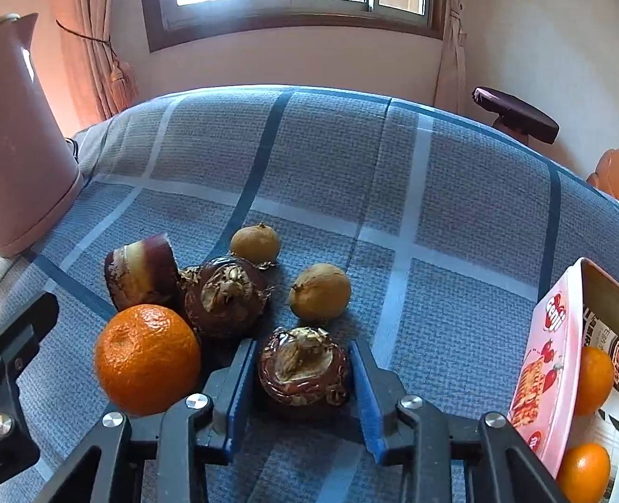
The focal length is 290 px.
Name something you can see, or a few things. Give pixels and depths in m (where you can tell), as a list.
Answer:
- stool (517,113): 1.193 m
- pink tin box (552,362)

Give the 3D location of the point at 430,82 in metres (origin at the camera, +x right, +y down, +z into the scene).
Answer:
(0.856, -1.213, 1.674)

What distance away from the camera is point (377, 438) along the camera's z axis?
6.5 centimetres

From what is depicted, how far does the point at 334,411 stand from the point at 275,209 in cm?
12.4

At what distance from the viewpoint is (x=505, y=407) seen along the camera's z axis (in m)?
0.10

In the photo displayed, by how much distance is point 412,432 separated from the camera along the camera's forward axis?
0.212ft

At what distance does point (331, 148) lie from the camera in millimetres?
183

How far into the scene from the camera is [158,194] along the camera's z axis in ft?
0.66

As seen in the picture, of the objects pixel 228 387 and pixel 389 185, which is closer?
pixel 228 387

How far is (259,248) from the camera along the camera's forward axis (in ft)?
0.48

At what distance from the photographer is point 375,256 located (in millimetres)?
160

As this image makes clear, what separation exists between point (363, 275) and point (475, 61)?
7.800ft

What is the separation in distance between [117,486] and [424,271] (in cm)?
16.5

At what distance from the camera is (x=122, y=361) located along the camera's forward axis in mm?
83

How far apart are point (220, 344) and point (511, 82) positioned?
2.42 m

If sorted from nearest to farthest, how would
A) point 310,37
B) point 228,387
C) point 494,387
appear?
1. point 228,387
2. point 494,387
3. point 310,37

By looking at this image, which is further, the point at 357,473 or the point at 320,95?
the point at 320,95

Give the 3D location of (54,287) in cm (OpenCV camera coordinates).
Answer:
(-17.6, 2.1, 14.0)
